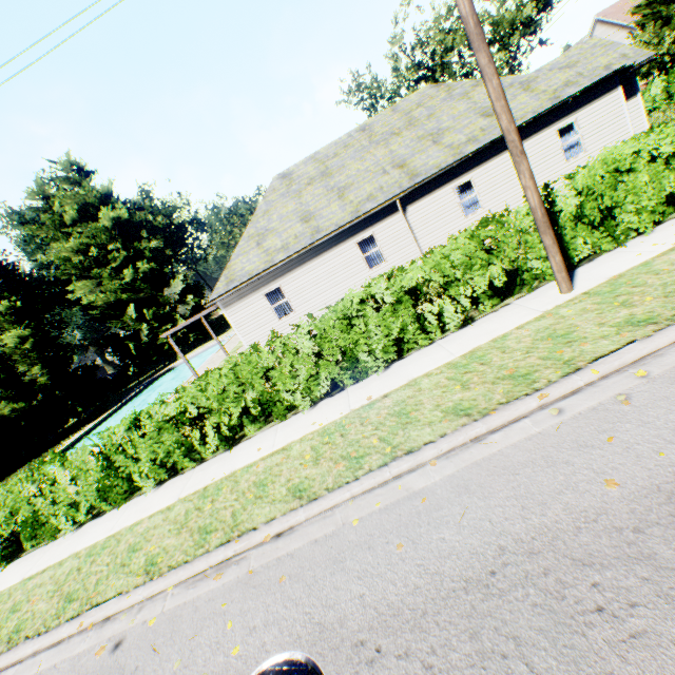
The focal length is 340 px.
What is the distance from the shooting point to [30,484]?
26.1 feet

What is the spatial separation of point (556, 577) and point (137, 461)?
8.61 m

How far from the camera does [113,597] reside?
5.04 metres

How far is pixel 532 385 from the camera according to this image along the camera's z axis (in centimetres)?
455

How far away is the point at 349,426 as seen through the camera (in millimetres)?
6016

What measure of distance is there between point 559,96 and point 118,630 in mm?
21485

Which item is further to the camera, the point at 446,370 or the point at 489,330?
the point at 489,330

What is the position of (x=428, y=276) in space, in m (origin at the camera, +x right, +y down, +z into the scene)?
(1.90, -1.26, 7.04)

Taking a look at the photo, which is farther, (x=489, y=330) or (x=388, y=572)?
(x=489, y=330)

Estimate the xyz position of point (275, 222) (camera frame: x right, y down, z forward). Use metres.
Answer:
(-3.16, -5.91, 17.27)

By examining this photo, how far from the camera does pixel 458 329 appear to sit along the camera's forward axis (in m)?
7.39

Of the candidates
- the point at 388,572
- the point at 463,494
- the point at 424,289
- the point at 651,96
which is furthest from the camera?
the point at 651,96

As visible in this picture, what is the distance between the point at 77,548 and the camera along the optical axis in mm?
7207

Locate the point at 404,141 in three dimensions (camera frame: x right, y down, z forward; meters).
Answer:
(3.34, -9.76, 16.83)

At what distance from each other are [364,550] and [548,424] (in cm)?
257

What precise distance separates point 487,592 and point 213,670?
2.81m

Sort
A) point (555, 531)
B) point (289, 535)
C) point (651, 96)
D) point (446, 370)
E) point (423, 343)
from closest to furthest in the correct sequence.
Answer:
point (555, 531), point (289, 535), point (446, 370), point (423, 343), point (651, 96)

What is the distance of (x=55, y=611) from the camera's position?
550 cm

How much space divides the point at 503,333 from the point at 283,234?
12.8m

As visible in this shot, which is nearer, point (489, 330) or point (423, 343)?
point (489, 330)

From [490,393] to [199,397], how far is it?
5.97 m

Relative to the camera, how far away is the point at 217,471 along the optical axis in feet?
23.3

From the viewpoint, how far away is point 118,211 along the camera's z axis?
119ft
